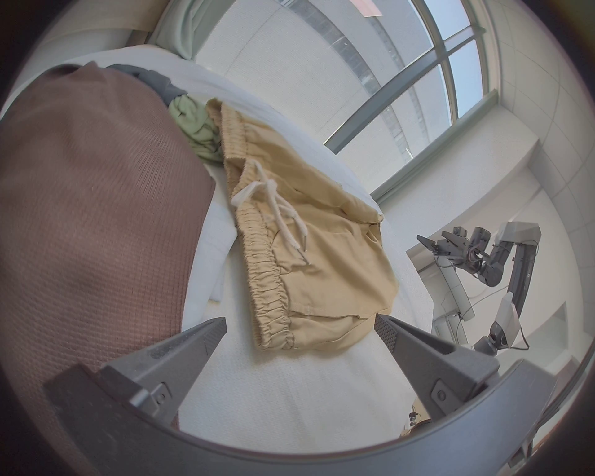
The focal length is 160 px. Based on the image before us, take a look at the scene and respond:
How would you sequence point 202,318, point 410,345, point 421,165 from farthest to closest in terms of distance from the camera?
point 421,165 → point 202,318 → point 410,345

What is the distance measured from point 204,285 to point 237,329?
0.037m

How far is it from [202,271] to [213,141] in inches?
6.76

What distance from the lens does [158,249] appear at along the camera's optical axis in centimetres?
6.8

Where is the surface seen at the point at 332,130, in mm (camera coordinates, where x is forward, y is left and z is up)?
(1253, -312, 971)

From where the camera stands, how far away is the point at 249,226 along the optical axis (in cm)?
13.6

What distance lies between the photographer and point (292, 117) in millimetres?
1064

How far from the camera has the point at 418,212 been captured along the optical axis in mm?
1693

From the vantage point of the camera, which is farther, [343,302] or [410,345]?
[343,302]

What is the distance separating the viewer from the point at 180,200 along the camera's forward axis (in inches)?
3.59

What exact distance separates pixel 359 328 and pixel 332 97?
4.876ft

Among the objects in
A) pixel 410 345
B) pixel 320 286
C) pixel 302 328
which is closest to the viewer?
pixel 410 345

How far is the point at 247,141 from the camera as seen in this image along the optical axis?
0.168 meters

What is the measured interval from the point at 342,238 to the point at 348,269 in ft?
0.194

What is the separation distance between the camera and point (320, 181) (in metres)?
0.223

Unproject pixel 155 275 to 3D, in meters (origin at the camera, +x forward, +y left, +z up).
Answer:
(0.062, 0.070, -0.018)

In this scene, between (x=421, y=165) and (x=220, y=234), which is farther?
(x=421, y=165)

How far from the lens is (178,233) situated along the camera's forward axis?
0.083m

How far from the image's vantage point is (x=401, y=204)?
183.1 cm

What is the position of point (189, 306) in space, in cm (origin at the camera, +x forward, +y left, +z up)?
(7.7, 6.2, -3.9)

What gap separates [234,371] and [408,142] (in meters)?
2.236

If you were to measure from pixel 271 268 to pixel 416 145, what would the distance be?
7.585 ft
